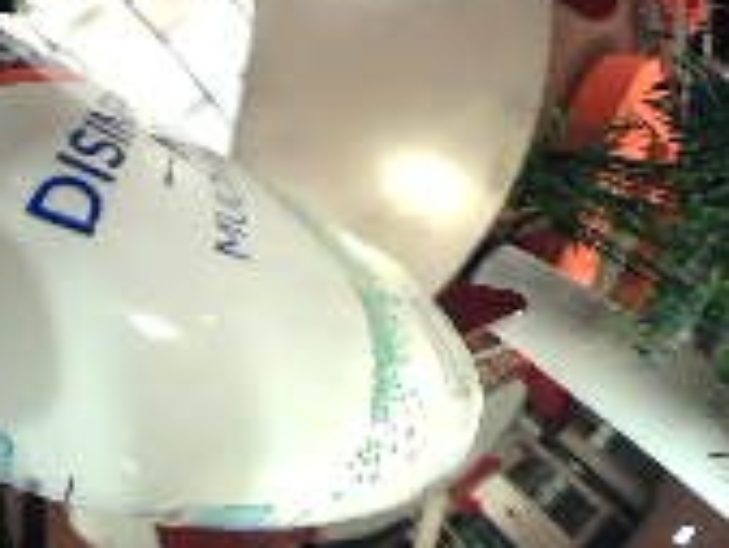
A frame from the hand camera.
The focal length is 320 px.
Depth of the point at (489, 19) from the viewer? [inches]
about 12.6 inches
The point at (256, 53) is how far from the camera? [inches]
about 8.8 inches
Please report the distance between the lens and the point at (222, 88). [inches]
about 8.2 inches
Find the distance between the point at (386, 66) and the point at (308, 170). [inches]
about 5.3 inches
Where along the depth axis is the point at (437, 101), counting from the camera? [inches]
about 13.4 inches
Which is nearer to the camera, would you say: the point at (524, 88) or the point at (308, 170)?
the point at (308, 170)
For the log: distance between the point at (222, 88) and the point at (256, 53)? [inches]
about 1.9 inches
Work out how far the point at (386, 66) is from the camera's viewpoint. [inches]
about 11.4 inches
